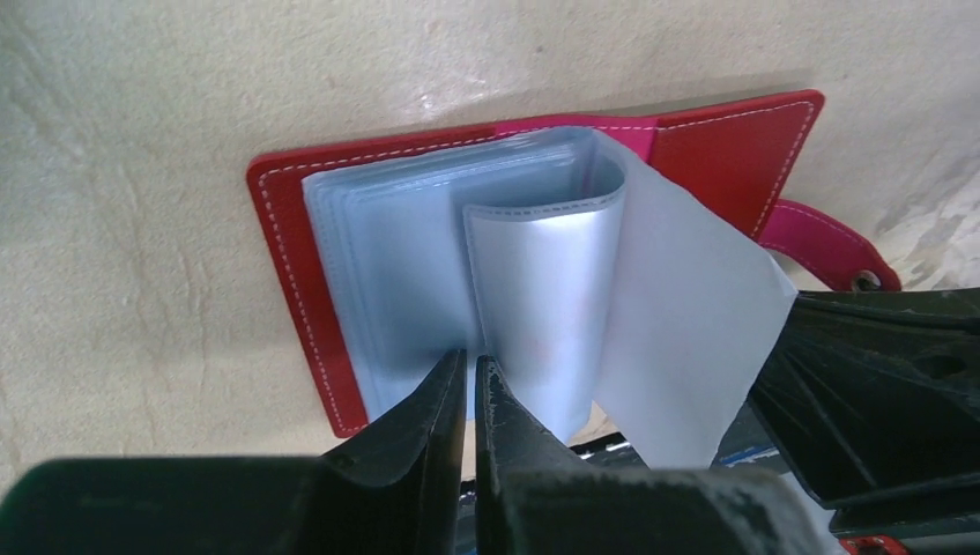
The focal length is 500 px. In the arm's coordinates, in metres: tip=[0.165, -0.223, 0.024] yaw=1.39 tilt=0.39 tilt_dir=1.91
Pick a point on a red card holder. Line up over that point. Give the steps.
Red card holder: pixel (722, 149)
Where the gripper would land: (453, 322)
Gap right in the image ≈ 0.084 m
Gap up in the image ≈ 0.052 m
Image right, in the arm's axes = (cos(yaw), sin(yaw)) = (cos(1.39), sin(1.39)) = (0.180, 0.984)
Image up, in the arm's axes = (-sin(yaw), cos(yaw)) = (-0.984, 0.180)
Move = gap right × image right + gap up × image up = 0.084 × (0.180, 0.984) + 0.052 × (-0.984, 0.180) = (-0.036, 0.092) m
Target = tip + move = (0.165, -0.223) + (-0.036, 0.092) = (0.129, -0.131) m
Distance to move = √((-0.036)² + 0.092²) = 0.099 m
Lined up before moving (within 0.02 m)? 0.099 ≥ 0.02, so no
